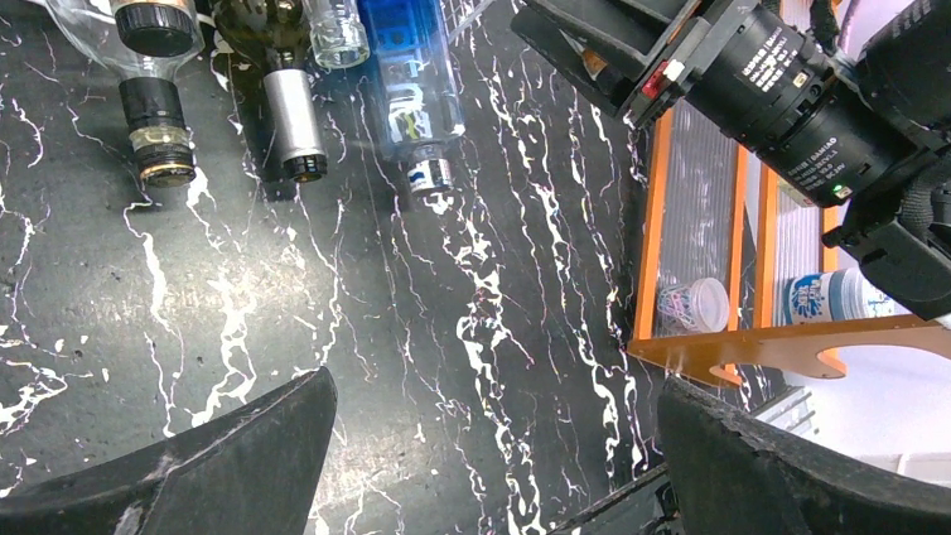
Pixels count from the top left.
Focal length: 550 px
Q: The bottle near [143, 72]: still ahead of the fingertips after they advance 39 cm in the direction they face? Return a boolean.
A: False
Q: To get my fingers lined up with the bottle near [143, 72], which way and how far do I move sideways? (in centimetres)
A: 19.8 cm to the left
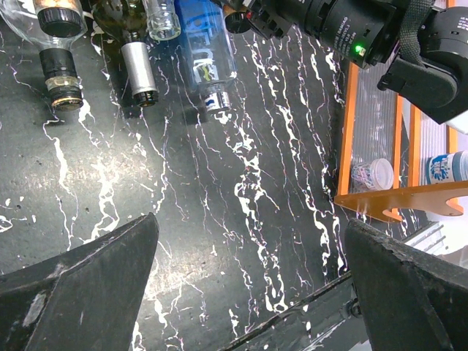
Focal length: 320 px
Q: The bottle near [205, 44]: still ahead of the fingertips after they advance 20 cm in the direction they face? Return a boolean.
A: True
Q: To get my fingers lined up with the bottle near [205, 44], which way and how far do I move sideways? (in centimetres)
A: 6.0 cm to the left
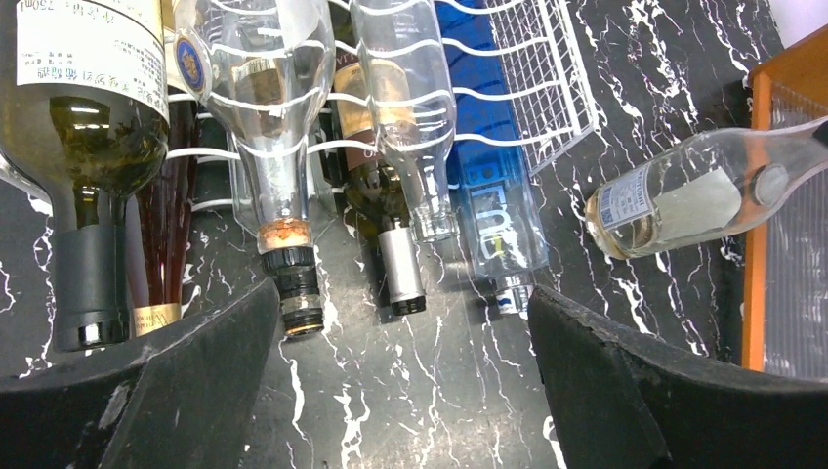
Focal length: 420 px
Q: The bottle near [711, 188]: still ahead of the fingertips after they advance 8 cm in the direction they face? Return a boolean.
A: True
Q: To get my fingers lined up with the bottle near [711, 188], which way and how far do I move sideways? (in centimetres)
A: 25.0 cm to the right
